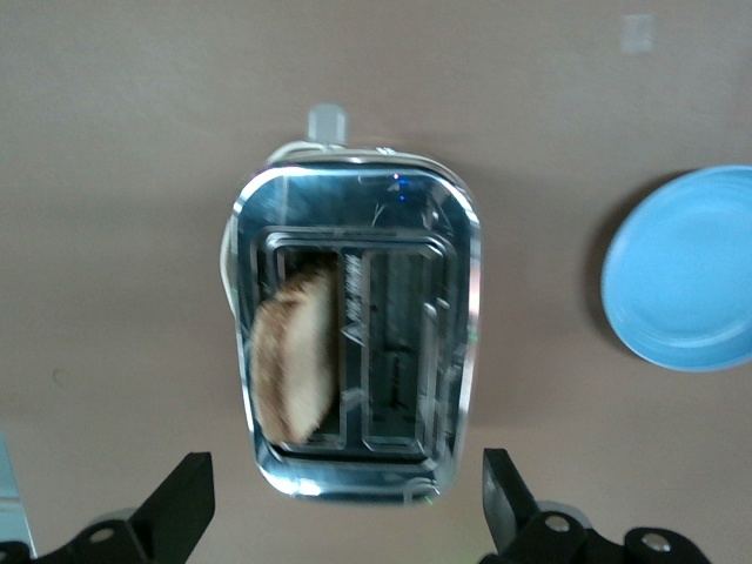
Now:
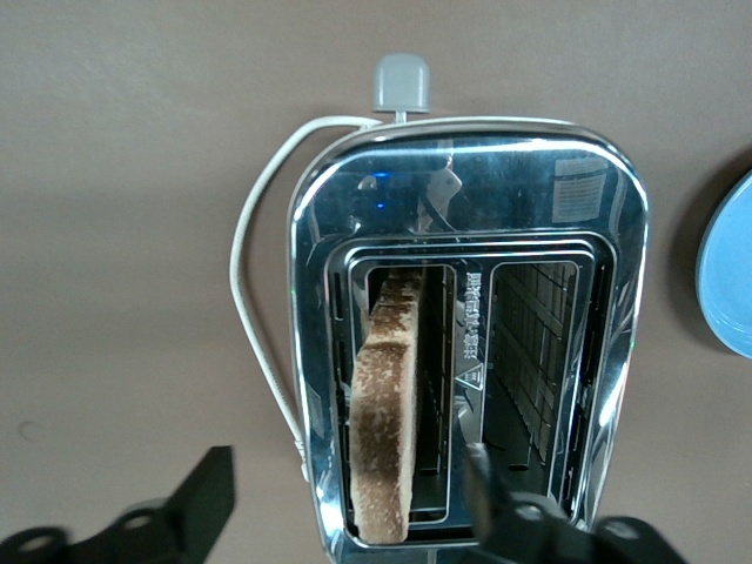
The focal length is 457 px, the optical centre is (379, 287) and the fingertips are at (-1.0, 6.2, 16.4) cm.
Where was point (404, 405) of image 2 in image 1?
[292, 341]
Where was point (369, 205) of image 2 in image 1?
[281, 205]
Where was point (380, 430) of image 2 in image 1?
[271, 353]
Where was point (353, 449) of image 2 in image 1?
[254, 365]
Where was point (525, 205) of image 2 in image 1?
[385, 211]
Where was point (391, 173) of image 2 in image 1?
[295, 185]
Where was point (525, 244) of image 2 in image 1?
[388, 239]
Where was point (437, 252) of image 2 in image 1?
[328, 241]
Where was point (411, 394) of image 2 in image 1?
[312, 342]
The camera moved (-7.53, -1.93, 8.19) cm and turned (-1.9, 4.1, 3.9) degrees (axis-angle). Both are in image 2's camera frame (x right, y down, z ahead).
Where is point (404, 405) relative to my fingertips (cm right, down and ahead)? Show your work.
Match in image 1: (292, 341)
Lens distortion: small
Without the rotation = (292, 341) rotated by (1.9, -4.1, -3.9) degrees = (261, 333)
Parallax in x = 261 - 404 = -143 px
Pixels from centre = 261 - 379 = -118 px
Depth = (focal length * move right - pixels from centre * move ahead) / parallax = (457 * (-7.53) - (-118) * 8.19) / (-143) = (-3441.21 - (-966.42)) / (-143) = -2474.79 / (-143) = 17.3 cm
Right of the camera = (x - centre x) * depth / focal length = (404 - 379) * 17.3 / 457 = 0.9 cm
Down from the camera = (y - centre y) * depth / focal length = (405 - 287) * 17.3 / 457 = 4.5 cm
Offset = (right, down, depth) - fingertips = (0.9, 4.5, 17.3) - (-1.0, 6.2, 16.4) = (1.9, -1.7, 0.9) cm
If I closed now, would that point be between the fingertips? maybe
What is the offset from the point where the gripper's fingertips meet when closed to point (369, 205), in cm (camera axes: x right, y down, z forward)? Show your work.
Match in image 1: (281, 205)
Lens distortion: small
Without the rotation = (281, 205) rotated by (1.9, -4.1, -3.9) degrees = (239, 196)
Parallax in x = 239 - 369 = -130 px
Pixels from centre = 239 - 379 = -140 px
Depth = (focal length * move right - pixels from centre * move ahead) / parallax = (457 * (-7.53) - (-140) * 8.19) / (-130) = (-3441.21 - (-1146.6)) / (-130) = -2294.61 / (-130) = 17.7 cm
Right of the camera = (x - centre x) * depth / focal length = (369 - 379) * 17.7 / 457 = -0.4 cm
Down from the camera = (y - centre y) * depth / focal length = (205 - 287) * 17.7 / 457 = -3.2 cm
Offset = (right, down, depth) - fingertips = (-0.4, -3.2, 17.7) - (-1.0, 6.2, 16.4) = (0.6, -9.4, 1.3) cm
If I closed now, would that point be between the fingertips? no
